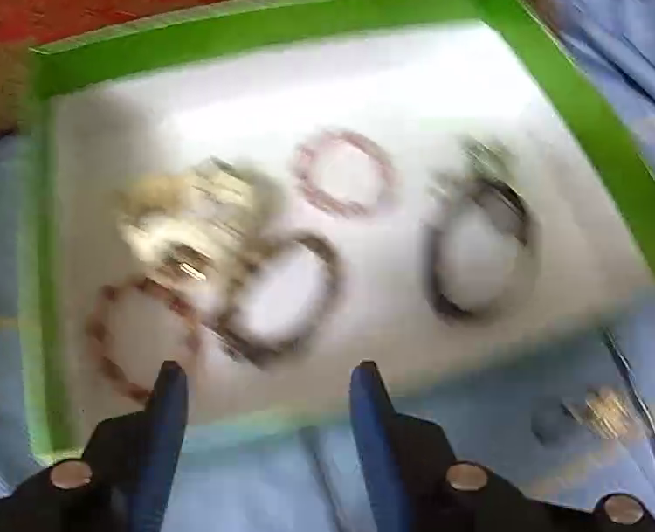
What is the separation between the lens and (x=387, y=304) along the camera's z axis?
26.0cm

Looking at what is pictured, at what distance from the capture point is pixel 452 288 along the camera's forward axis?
0.27m

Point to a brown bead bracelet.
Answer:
[279,309]

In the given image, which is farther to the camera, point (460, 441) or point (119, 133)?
point (119, 133)

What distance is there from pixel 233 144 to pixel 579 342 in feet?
0.72

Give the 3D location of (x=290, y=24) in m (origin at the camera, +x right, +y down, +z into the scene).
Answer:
(-0.018, -0.130, 0.269)

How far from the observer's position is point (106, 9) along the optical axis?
22.3 centimetres

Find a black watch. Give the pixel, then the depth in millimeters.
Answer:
(479,244), 278 millimeters

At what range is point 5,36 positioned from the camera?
0.21 m

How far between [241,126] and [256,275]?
98mm

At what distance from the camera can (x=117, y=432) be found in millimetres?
88

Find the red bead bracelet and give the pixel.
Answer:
[139, 327]

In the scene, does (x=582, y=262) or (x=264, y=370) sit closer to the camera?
(x=264, y=370)

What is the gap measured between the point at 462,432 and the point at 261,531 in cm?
9.9

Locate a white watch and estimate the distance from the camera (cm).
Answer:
[191,217], 22.6 cm

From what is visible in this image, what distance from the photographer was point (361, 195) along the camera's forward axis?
0.944 ft

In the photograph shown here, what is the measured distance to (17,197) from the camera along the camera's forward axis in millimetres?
266

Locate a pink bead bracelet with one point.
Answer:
(348,174)

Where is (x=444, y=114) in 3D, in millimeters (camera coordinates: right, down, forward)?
(74, -93, 317)

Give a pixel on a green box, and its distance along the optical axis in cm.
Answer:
(597, 121), 24.7 cm

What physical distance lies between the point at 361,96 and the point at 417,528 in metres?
0.28

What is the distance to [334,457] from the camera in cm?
22.5

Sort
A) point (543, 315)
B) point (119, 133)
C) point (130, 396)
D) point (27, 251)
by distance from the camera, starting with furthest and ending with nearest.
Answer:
point (119, 133), point (543, 315), point (130, 396), point (27, 251)
